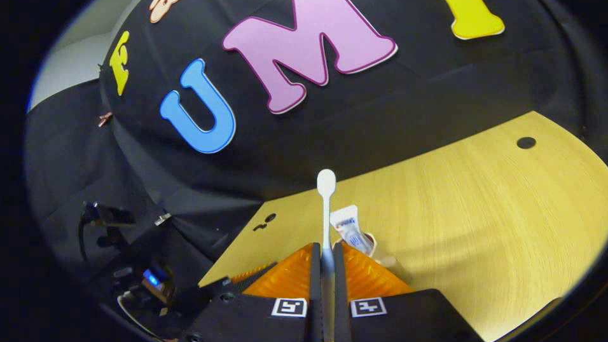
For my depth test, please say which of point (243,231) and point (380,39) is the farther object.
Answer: point (243,231)
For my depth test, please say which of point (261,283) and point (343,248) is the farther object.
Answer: point (343,248)
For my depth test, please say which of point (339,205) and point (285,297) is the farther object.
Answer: point (339,205)
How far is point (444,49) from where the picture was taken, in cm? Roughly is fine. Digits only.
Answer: 28
